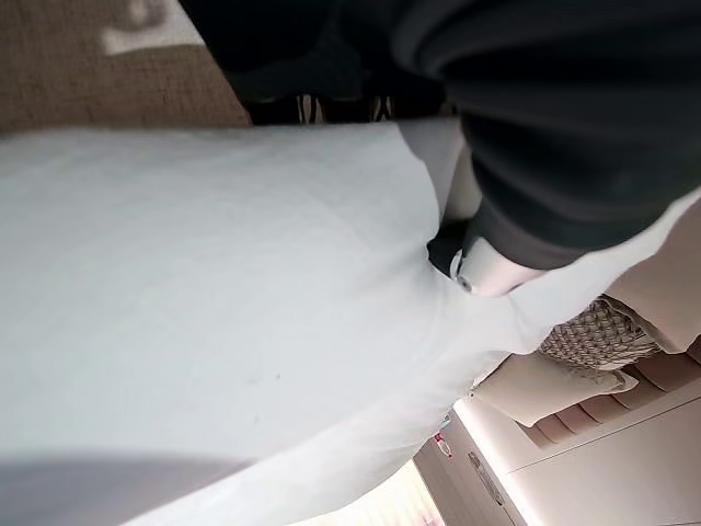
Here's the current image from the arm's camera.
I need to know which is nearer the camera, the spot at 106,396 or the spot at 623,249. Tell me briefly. Should be the spot at 106,396.
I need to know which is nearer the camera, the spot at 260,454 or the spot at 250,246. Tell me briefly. Should be the spot at 250,246.
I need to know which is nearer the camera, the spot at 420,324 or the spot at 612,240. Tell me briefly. Should be the spot at 612,240.
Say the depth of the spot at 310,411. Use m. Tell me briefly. The camera is 0.134 m from the spot at 310,411.
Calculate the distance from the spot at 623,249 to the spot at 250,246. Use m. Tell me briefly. 0.129 m
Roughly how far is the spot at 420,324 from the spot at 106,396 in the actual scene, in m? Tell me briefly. My estimate is 0.107 m.
